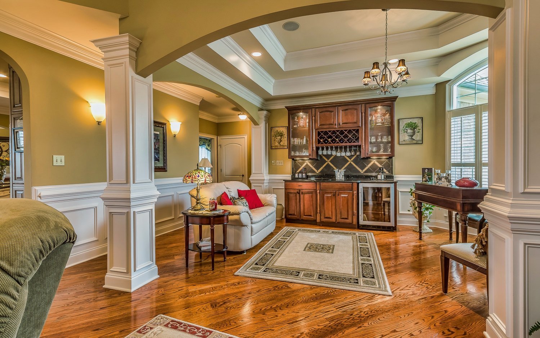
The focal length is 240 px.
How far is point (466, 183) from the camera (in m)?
2.95
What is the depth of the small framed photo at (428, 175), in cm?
400.0
